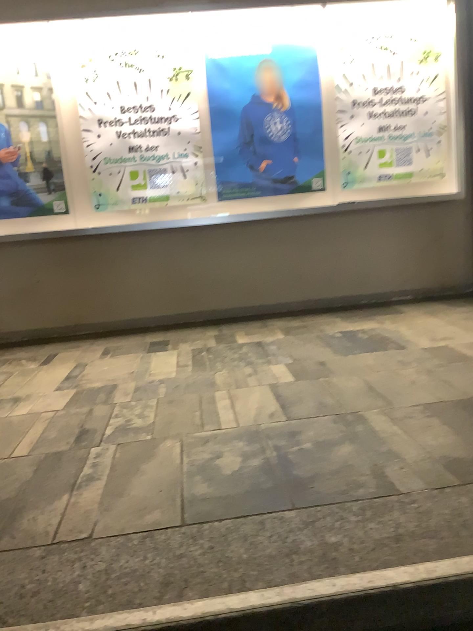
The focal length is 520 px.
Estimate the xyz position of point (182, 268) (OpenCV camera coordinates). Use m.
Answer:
(-0.41, -0.31, 4.03)

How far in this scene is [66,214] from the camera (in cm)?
382

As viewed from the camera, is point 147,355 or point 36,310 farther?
point 36,310

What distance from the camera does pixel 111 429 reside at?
1.99 metres

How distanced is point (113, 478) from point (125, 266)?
2.59m

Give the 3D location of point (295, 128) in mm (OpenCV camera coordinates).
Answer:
(451, -1351, 3932)

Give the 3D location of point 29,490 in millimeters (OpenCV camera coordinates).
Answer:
(-606, 535, 1545)

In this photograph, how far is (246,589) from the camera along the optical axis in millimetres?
1045

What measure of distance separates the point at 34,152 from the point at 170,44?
1.24 m

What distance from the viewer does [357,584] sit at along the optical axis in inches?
40.2

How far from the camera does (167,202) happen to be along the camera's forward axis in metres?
3.90

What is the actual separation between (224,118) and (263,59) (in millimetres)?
511

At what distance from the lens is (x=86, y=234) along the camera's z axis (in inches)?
152

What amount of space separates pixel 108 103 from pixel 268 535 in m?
3.37

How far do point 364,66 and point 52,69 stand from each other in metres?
2.27

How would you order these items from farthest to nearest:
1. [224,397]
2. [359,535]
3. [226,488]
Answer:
[224,397]
[226,488]
[359,535]

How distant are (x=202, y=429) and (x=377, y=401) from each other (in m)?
0.68

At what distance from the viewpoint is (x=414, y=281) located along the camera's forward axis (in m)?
4.24

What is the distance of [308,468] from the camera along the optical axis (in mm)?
1533

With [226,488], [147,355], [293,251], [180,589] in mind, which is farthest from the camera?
[293,251]

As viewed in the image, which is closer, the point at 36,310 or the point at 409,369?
the point at 409,369

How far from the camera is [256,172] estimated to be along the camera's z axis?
3951mm

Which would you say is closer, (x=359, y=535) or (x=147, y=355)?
(x=359, y=535)
